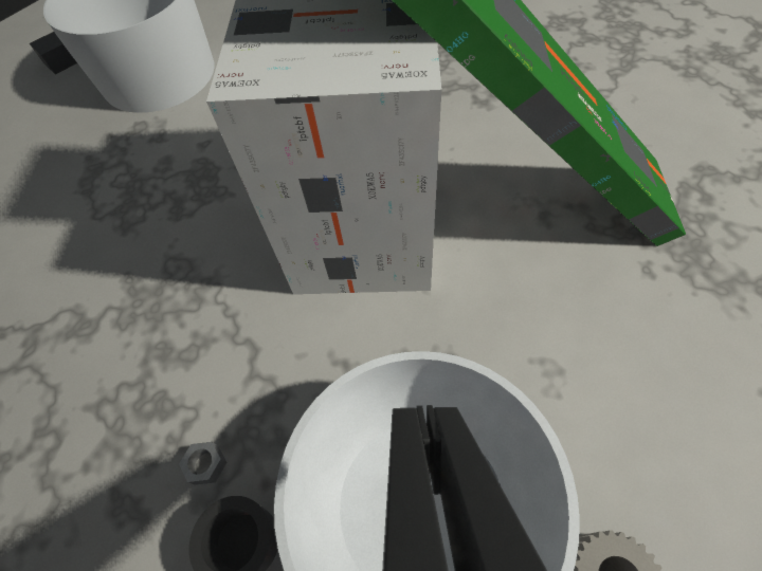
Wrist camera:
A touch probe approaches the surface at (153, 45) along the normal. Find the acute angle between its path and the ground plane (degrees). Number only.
3
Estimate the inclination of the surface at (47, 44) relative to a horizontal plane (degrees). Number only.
1
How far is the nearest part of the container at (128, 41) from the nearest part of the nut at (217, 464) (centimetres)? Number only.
24.8
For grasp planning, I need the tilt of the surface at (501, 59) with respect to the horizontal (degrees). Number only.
90
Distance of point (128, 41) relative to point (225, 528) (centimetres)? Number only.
28.8
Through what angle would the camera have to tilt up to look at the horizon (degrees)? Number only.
59
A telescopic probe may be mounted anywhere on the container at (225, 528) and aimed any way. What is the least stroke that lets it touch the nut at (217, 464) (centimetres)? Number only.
1.4
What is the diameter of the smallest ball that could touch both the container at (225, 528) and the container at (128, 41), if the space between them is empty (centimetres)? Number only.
27.7
